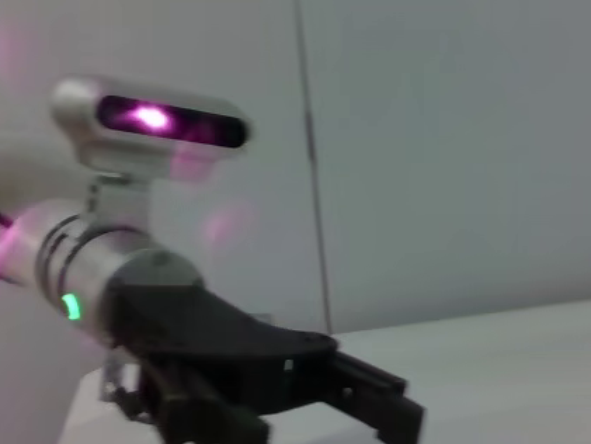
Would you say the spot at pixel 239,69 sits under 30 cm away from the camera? no
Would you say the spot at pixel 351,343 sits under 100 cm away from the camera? yes
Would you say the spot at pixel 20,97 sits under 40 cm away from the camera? no
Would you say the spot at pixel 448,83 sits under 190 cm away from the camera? yes
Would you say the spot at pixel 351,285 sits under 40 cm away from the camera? no
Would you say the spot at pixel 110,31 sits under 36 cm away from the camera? no
